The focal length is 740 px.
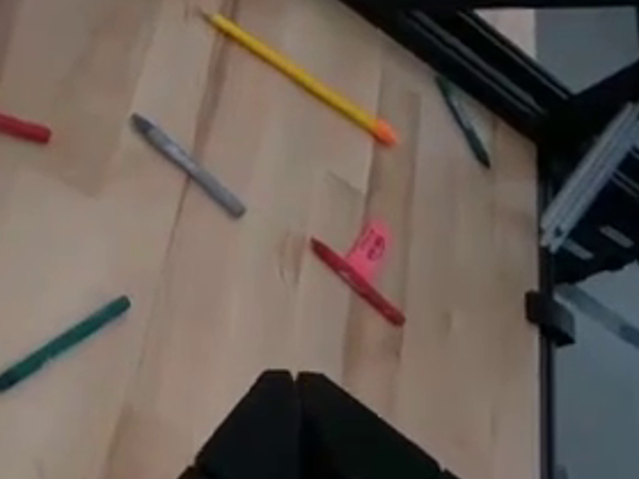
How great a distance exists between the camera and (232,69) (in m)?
0.504

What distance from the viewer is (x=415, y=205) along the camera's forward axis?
1.909 ft

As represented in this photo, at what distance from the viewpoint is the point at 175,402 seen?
0.388m

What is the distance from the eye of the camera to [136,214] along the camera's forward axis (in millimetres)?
413

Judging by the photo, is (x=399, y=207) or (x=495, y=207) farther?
(x=495, y=207)

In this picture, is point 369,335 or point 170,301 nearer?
point 170,301

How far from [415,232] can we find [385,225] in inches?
1.24

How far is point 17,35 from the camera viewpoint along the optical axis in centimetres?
40.4

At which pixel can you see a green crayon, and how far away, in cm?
(60, 344), 35.3 cm

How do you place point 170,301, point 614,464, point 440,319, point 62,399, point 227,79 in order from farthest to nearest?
point 614,464
point 440,319
point 227,79
point 170,301
point 62,399

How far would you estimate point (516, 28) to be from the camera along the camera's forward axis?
30.57 inches

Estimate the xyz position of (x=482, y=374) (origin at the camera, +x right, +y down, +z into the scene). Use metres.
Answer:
(0.119, 0.101, 0.563)

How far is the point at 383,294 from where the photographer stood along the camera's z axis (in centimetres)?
52.3

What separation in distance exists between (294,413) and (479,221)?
0.558 metres

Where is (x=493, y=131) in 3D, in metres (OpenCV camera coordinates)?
(0.153, -0.095, 0.691)

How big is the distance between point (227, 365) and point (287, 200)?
0.420ft

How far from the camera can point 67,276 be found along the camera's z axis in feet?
1.220

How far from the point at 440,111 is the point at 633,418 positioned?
2.001 m
